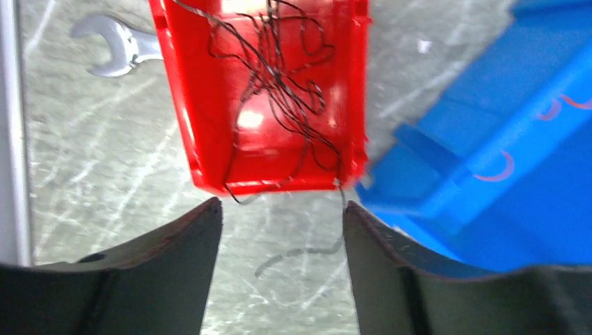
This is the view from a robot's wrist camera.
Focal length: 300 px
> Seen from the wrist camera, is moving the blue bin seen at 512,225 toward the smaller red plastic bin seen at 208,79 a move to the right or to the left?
Left
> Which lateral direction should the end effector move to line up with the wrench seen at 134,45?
Left
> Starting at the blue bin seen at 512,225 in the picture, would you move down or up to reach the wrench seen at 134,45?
Up
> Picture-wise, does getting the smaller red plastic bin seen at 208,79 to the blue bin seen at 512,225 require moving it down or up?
Down
